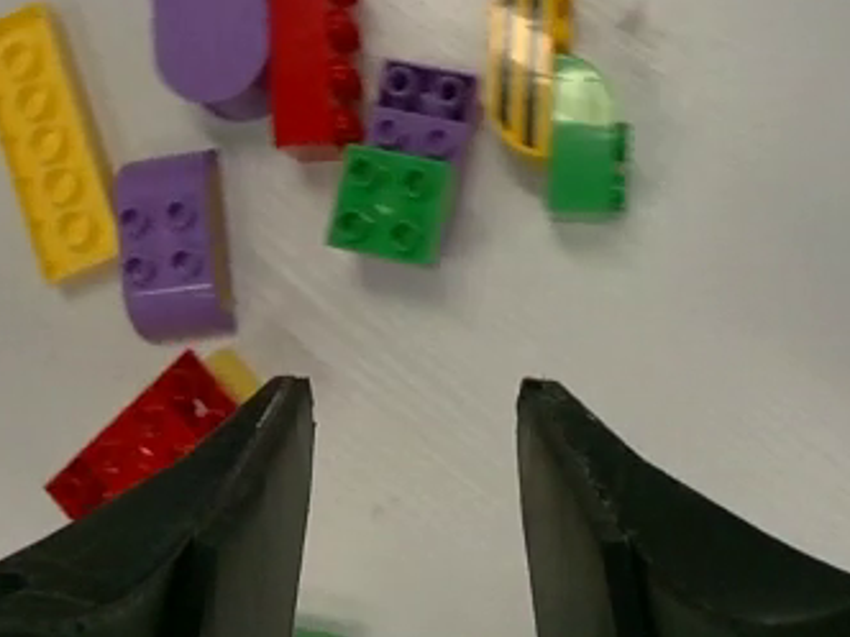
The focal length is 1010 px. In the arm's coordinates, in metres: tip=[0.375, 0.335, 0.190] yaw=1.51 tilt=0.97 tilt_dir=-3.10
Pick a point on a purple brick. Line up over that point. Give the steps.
Purple brick: at (167, 198)
Spot straight below the gripper: (505, 382)
Gap right in the image ≈ -0.106 m
Gap up in the image ≈ 0.060 m
Image right, in the arm's axes = (cos(yaw), sin(yaw)) = (cos(1.51), sin(1.51)) = (0.061, 0.998)
Image up, in the arm's axes = (-sin(yaw), cos(yaw)) = (-0.998, 0.061)
Move = gap right · image right + gap up · image up = -0.106 · (0.061, 0.998) + 0.060 · (-0.998, 0.061) = (-0.066, -0.102) m
Target = tip + move = (0.375, 0.335) + (-0.066, -0.102) = (0.309, 0.233) m
Length of the move = √((-0.066)² + (-0.102)²) = 0.121 m
Lined up already (within 0.02 m)? 0.121 ≥ 0.02, so no
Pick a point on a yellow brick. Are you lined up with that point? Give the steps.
Yellow brick: at (37, 103)
Spot straight below the gripper: (505, 382)
Gap right in the image ≈ -0.159 m
Gap up in the image ≈ 0.097 m
Image right, in the arm's axes = (cos(yaw), sin(yaw)) = (cos(1.51), sin(1.51)) = (0.061, 0.998)
Image up, in the arm's axes = (-sin(yaw), cos(yaw)) = (-0.998, 0.061)
Move = gap right · image right + gap up · image up = -0.159 · (0.061, 0.998) + 0.097 · (-0.998, 0.061) = (-0.107, -0.153) m
Target = tip + move = (0.375, 0.335) + (-0.107, -0.153) = (0.268, 0.182) m
Length of the move = √((-0.107)² + (-0.153)²) = 0.187 m
Lined up (within 0.02 m)? 0.187 ≥ 0.02, so no
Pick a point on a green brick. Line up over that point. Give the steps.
Green brick: at (395, 198)
Spot straight below the gripper: (505, 382)
Gap right in the image ≈ -0.028 m
Gap up in the image ≈ 0.054 m
Image right, in the arm's axes = (cos(yaw), sin(yaw)) = (cos(1.51), sin(1.51)) = (0.061, 0.998)
Image up, in the arm's axes = (-sin(yaw), cos(yaw)) = (-0.998, 0.061)
Move = gap right · image right + gap up · image up = -0.028 · (0.061, 0.998) + 0.054 · (-0.998, 0.061) = (-0.056, -0.025) m
Target = tip + move = (0.375, 0.335) + (-0.056, -0.025) = (0.319, 0.310) m
Length of the move = √((-0.056)² + (-0.025)²) = 0.061 m
Lined up already (within 0.02 m)? 0.061 ≥ 0.02, so no
